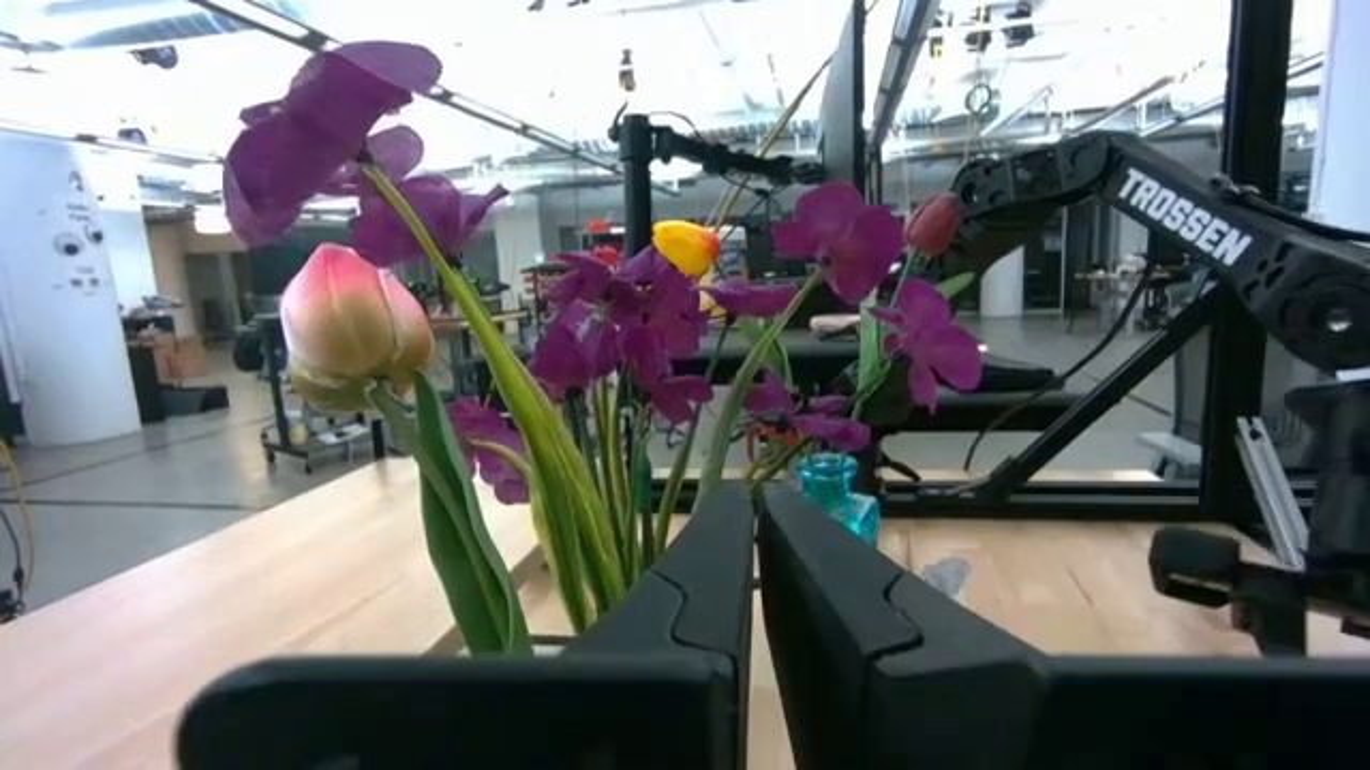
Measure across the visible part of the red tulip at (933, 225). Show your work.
Actual span ≈ 4.9 cm
Endpoints: (913, 246), (958, 201)
Span in pixels = √((958 - 913)² + (246 - 201)²) = 64 px
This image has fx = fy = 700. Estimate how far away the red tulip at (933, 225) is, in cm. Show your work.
Depth = focal length × actual span / span in pixels = 700 × 4.9 / 64 = 53.6 cm
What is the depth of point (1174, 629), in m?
0.493
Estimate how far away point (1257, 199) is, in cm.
41.9
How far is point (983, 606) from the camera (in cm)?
54.0
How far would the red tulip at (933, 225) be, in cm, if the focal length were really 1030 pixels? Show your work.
Depth = focal length × actual span / span in pixels = 1030 × 4.9 / 64 = 78.9 cm
